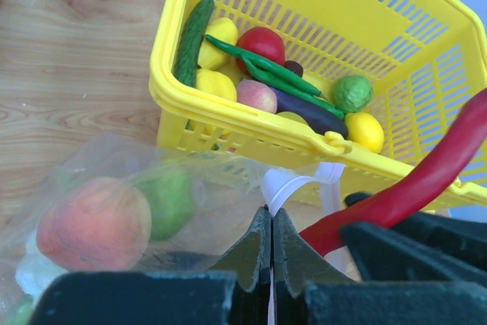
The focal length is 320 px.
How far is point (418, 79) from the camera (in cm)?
55.2
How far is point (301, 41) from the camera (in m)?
0.533
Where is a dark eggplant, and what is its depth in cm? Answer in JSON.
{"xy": [322, 120], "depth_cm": 52.5}
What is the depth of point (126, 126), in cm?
41.5
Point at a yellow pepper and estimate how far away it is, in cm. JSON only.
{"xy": [221, 28], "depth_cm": 46.0}
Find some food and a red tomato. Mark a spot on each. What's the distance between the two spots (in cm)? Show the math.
Food: pixel (352, 90), depth ≈ 56.3 cm
Red tomato: pixel (260, 40), depth ≈ 47.2 cm
Offset in the image plane ≈ 16.9 cm
Depth offset = 56.3 − 47.2 = 9.1 cm
Distance = √(offset in the image plane² + depth offset²) = √(16.9² + 9.1²) = 19.2 cm
